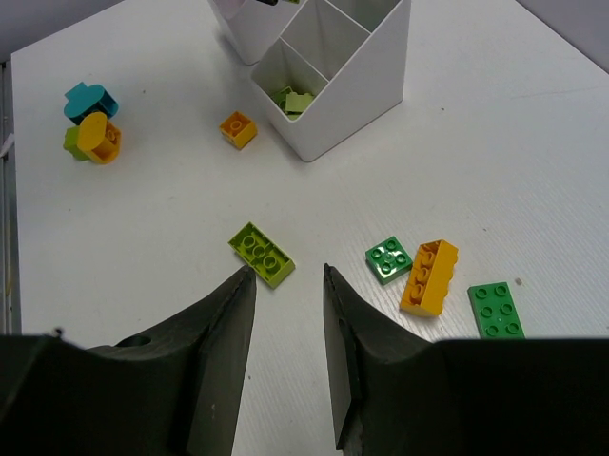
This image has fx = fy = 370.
Nudging the green brick at (387, 258) sideways with fingers on its left side in the camera's view: away from the gripper or toward the gripper? Return JSON.
Answer: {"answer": "away from the gripper"}
If a divider were set up midway between the small green lego at (252, 246) and the green brick at (387, 258), which compartment would the small green lego at (252, 246) end up in, from the camera's view: right or left? Return JSON.
Answer: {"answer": "left"}
Sweeping a ruler's edge top-to-bottom across the picture, which object does it meet first, the small orange lego at (238, 128) or the small green lego at (252, 246)? Return JSON.
Answer: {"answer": "the small orange lego"}
